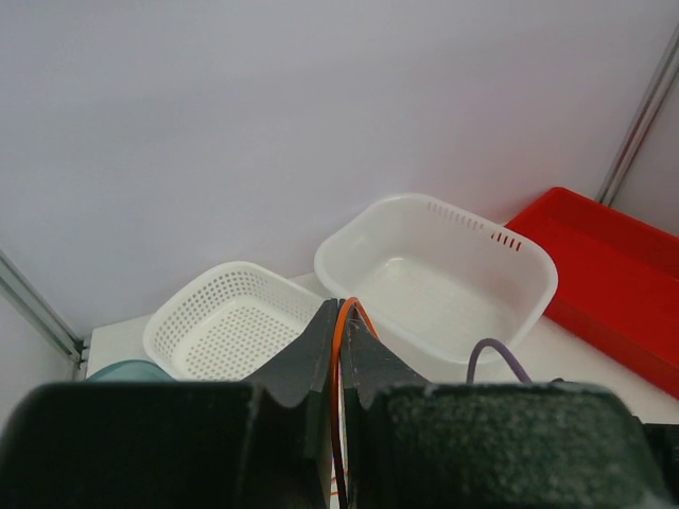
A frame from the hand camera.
[INFO] depth to pixel 17,384: 0.633m
[INFO] pixel 359,195 farther than pixel 543,258 by: 0.111m
[INFO] pixel 624,29 observed depth: 0.699m
[INFO] far object pixel 241,306 vs pixel 181,220: pixel 241,306
